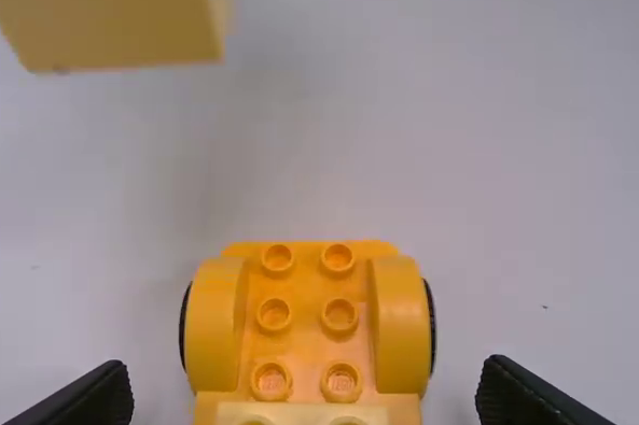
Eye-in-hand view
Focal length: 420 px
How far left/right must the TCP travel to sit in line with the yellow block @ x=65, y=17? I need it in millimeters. 33 millimeters to the left, more or less.
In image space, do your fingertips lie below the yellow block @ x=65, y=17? Yes.
